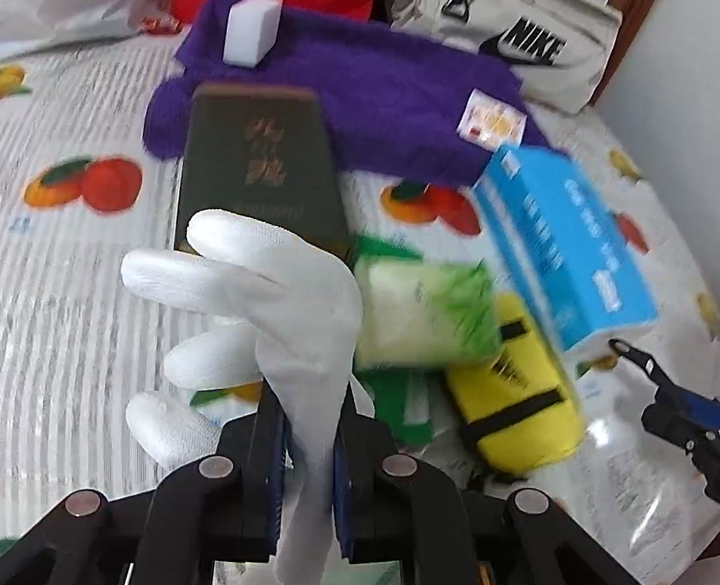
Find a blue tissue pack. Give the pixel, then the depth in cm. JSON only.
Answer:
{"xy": [563, 236], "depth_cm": 25.4}

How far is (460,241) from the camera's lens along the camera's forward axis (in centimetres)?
30.2

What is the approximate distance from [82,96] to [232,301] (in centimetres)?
30.2

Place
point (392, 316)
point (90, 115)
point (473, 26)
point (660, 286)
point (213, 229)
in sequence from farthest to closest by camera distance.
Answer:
1. point (473, 26)
2. point (660, 286)
3. point (90, 115)
4. point (392, 316)
5. point (213, 229)

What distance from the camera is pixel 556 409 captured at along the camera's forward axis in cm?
20.6

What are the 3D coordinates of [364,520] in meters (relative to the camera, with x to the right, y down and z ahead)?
(0.002, 0.041, 0.070)

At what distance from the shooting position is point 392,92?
0.38 m

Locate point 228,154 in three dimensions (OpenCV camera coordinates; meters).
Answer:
(-0.062, -0.066, 0.192)

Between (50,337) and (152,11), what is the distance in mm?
366

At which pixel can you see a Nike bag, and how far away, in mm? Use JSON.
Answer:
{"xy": [507, 19], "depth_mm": 407}

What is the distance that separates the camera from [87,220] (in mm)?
216

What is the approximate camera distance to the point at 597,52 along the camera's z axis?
1.505ft

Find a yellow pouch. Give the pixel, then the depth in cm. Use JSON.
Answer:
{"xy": [514, 404], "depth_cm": 20.9}

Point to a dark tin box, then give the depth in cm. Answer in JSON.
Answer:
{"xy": [258, 166], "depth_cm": 19.2}

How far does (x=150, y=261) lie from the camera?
0.09 metres

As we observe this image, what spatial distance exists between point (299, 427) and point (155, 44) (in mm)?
400

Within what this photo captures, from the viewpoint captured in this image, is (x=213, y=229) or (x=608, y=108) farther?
(x=608, y=108)

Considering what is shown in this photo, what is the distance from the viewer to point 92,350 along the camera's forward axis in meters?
0.18

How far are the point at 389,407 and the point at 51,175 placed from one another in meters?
0.26

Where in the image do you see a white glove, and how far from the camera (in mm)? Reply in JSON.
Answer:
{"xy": [269, 278], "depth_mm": 108}

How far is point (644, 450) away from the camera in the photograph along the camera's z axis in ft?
0.83

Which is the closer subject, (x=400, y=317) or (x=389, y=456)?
(x=389, y=456)

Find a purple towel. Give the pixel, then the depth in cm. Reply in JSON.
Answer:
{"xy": [367, 89], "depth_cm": 37.1}
